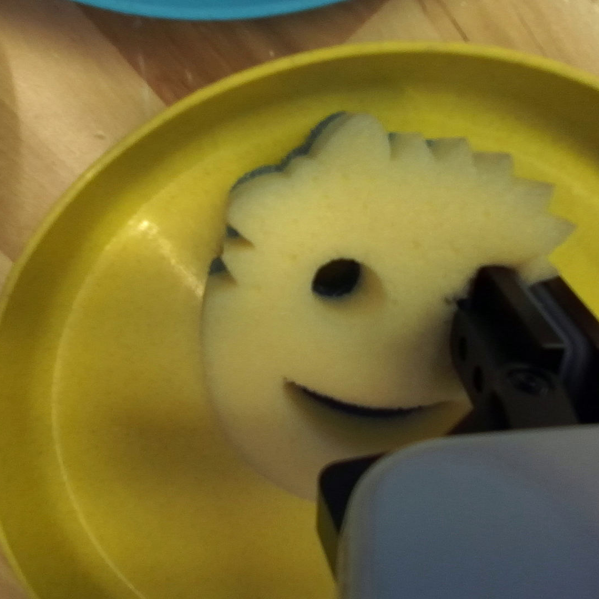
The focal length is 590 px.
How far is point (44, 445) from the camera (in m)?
0.204
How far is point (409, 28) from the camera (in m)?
0.164
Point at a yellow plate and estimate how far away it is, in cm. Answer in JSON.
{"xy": [138, 516], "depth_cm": 21.5}
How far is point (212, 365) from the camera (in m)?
0.163
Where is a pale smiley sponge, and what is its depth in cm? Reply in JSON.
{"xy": [371, 221], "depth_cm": 14.3}
